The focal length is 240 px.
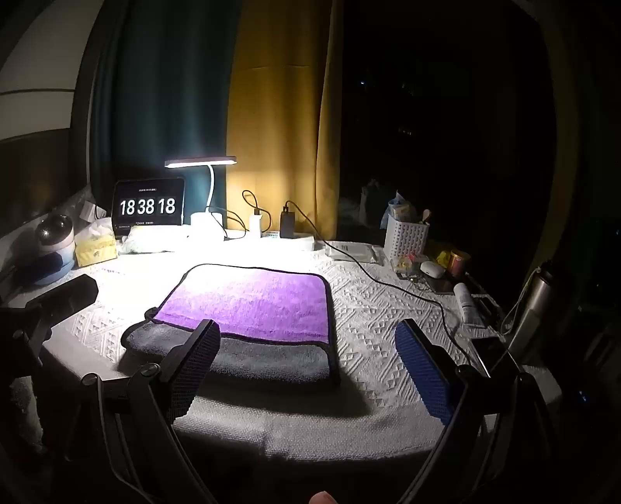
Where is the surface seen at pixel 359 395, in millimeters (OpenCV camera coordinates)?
(63, 175, 252)

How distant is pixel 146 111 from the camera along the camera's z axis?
535 mm

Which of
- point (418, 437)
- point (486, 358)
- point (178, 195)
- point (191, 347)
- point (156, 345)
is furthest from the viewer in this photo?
point (178, 195)

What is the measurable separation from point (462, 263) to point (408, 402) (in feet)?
1.319

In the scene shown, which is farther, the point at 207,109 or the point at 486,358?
the point at 207,109

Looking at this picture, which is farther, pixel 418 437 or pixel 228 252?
pixel 228 252

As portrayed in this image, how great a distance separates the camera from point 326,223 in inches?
27.63

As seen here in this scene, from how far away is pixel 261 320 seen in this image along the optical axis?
0.366m

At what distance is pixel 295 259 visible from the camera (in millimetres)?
597

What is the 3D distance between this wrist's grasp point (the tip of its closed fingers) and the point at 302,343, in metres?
0.213

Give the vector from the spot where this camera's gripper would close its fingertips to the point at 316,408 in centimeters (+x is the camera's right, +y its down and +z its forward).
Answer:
(0.8, 14.2, 10.3)

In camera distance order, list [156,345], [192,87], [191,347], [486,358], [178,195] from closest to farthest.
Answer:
[191,347] < [156,345] < [486,358] < [192,87] < [178,195]

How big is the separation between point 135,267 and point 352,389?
517 mm

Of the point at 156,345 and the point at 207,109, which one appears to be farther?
the point at 207,109

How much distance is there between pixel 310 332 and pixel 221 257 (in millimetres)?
319

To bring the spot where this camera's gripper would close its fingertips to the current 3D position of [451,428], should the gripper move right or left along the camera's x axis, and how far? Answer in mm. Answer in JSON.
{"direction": "right", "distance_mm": 39}

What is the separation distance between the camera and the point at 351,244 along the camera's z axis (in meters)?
0.670

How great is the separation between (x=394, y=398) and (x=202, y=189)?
69.5cm

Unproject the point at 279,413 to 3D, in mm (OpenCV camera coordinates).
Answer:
(-32, 179, 223)

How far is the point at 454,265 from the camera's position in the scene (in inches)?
20.30

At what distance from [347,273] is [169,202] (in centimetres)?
55.0

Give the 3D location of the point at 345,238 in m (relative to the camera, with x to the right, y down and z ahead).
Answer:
(0.115, -0.045, 0.733)

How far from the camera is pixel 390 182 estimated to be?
65.3 cm

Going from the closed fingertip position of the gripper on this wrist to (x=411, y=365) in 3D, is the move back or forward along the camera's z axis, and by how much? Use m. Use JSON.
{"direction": "back", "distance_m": 0.036}

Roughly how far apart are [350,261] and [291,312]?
0.869 ft

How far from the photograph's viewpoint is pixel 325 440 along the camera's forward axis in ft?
0.637

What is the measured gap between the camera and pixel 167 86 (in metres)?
0.514
